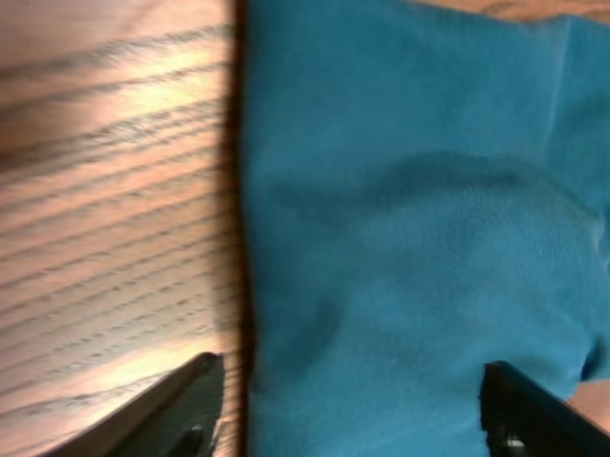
(1) My fingers vs the cloth at column 469, row 141: how far apart, left to right (cm)? Leave out the unit. Positive means right.
Solution: 4.9
(2) What's the remaining forward stroke to the cloth at column 469, row 141 (cm)? Leave out the unit.
Solution: 10.3
